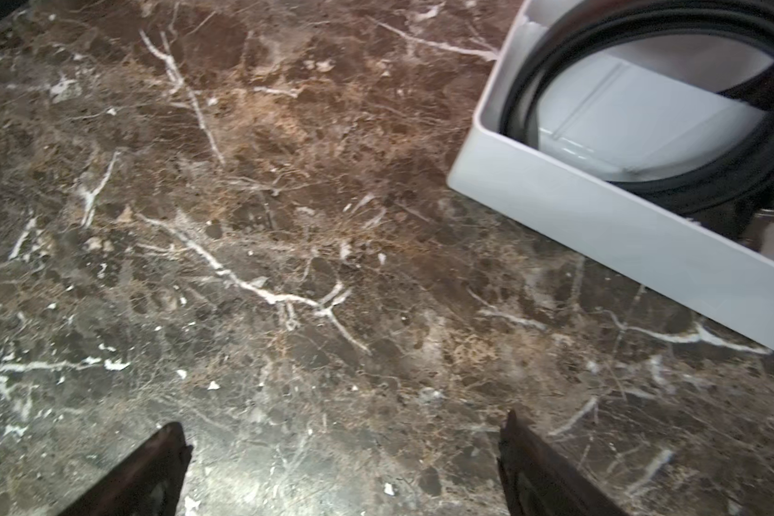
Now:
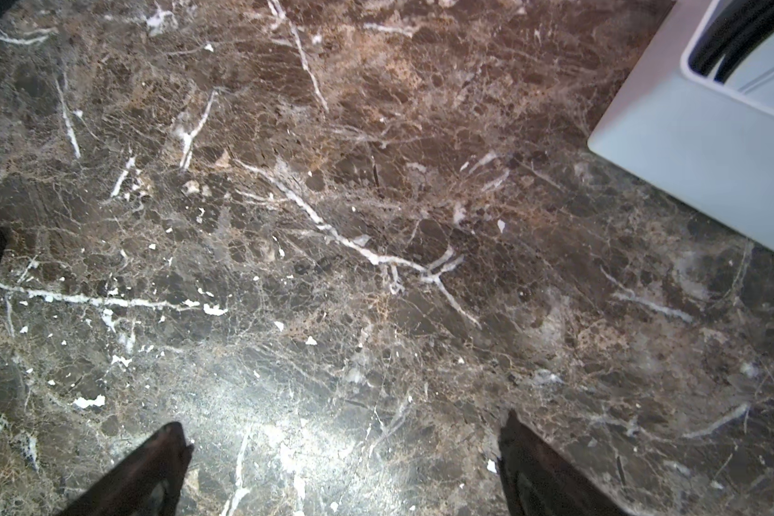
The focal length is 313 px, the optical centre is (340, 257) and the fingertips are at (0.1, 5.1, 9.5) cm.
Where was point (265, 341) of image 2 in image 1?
[168, 391]
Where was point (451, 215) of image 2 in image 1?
[338, 252]
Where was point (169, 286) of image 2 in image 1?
[69, 345]
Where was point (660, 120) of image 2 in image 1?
[480, 163]
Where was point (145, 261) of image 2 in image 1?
[44, 322]
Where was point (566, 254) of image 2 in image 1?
[438, 279]
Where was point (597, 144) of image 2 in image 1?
[453, 182]
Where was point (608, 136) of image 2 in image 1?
[457, 176]
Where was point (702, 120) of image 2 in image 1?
[504, 163]
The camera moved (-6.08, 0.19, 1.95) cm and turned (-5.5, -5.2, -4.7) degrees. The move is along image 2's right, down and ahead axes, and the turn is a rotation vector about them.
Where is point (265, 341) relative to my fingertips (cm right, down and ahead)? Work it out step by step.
In image 1: (168, 391)
Lens distortion: small
Without the rotation = (168, 391) rotated by (5.5, 5.2, 4.7) degrees = (200, 340)
Shift in x = 200 − 265 = -65 px
Pixels from centre = 200 − 340 = -140 px
Depth = (focal length × move right − pixels from centre × move ahead) ÷ shift = (313 × (-6.08) − (-140) × 1.95) ÷ (-65) = (-1903.04 − (-273)) ÷ (-65) = -1630.04 ÷ (-65) = 25.1 cm
Right of the camera ≈ -6.0 cm
Down from the camera ≈ 6.3 cm
Offset = (right, down, depth) − fingertips = (-6.0, 6.3, 25.1) − (0.1, 5.1, 9.5) = (-6.1, 1.2, 15.6) cm
Is that point where the fingertips would close? no
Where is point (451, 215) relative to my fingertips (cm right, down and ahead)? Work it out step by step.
In image 1: (338, 252)
Lens distortion: small
Without the rotation = (338, 252) rotated by (5.5, 5.2, 4.7) degrees = (368, 223)
Shift in x = 368 − 451 = -83 px
Pixels from centre = 368 − 340 = 28 px
Depth = (focal length × move right − pixels from centre × move ahead) ÷ shift = (313 × (-6.08) − 28 × 1.95) ÷ (-83) = (-1903.04 − 54.6) ÷ (-83) = -1957.64 ÷ (-83) = 23.6 cm
Right of the camera ≈ 8.4 cm
Down from the camera ≈ -2.9 cm
Offset = (right, down, depth) − fingertips = (8.4, -2.9, 23.6) − (0.1, 5.1, 9.5) = (8.3, -8.0, 14.1) cm
Is that point where the fingertips would close? no
